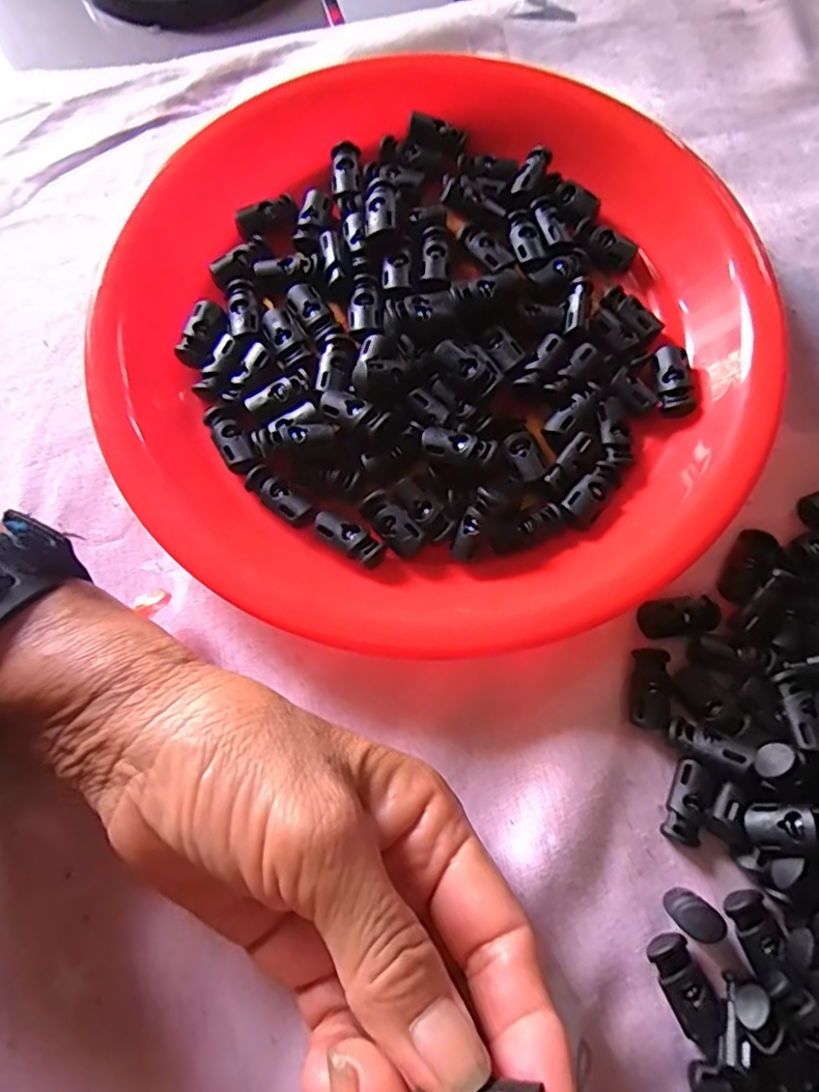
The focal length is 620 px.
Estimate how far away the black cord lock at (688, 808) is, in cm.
20.8
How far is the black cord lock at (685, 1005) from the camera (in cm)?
19.2
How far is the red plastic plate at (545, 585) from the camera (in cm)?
24.8
